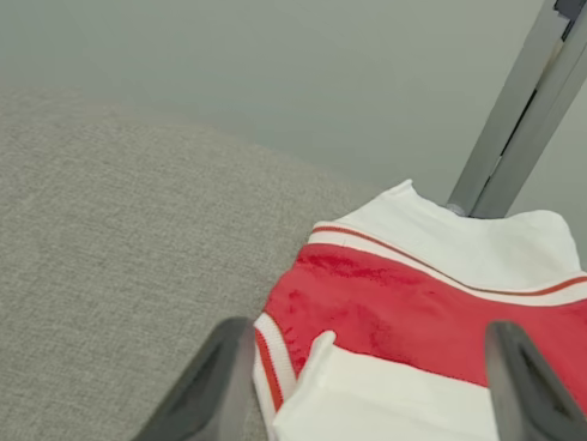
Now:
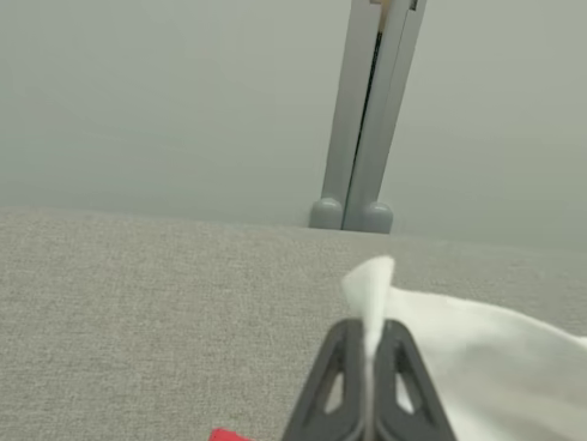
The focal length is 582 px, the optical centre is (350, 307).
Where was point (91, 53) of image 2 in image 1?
[270, 3]
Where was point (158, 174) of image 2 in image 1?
[297, 140]
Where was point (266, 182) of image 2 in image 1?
[399, 175]
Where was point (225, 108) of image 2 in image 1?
[382, 89]
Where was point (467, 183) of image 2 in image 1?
out of view
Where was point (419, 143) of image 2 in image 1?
[566, 172]
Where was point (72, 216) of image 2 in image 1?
[235, 137]
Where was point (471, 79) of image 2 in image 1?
out of view
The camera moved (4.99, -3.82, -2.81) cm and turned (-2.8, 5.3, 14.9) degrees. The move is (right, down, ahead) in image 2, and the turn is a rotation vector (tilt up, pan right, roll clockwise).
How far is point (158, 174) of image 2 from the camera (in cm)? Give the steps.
Same point in image 1: (297, 140)
Lens distortion: small
Corrected for the turn = (297, 140) rotated by (2.8, -5.3, -14.9) degrees = (195, 133)
Parallax in y = 133 - 174 = -41 px
Pixels from centre = 133 - 307 = -174 px
Depth = (focal length * move down - pixels from centre * move ahead) / parallax = (582 * (-3.82) - (-174) * (-2.81)) / (-41) = (-2223.24 - 488.94) / (-41) = -2712.18 / (-41) = 66.2 cm
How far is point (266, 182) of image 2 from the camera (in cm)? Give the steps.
Same point in image 1: (399, 175)
Lens distortion: small
Corrected for the turn = (399, 175) rotated by (2.8, -5.3, -14.9) degrees = (306, 144)
Parallax in x = 306 - 266 = 40 px
Pixels from centre = 306 - 350 = -44 px
Depth = (focal length * move right - pixels from centre * move ahead) / parallax = (582 * 4.99 - (-44) * (-2.81)) / 40 = (2904.18 - 123.64) / 40 = 2780.54 / 40 = 69.5 cm
